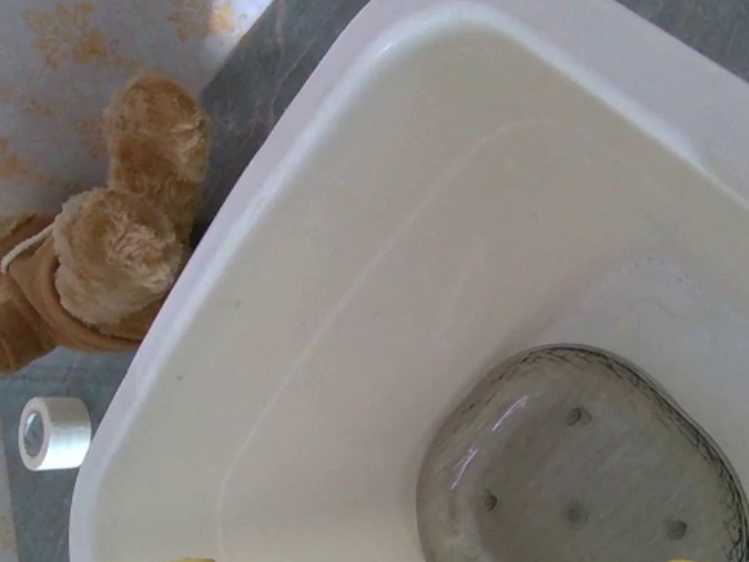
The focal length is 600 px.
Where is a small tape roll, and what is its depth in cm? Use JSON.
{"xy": [56, 426], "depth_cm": 53.6}
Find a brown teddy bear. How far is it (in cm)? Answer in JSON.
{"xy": [83, 277], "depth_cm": 34.3}
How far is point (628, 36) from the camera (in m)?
0.11
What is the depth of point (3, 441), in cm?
67.3
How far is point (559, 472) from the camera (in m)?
0.28
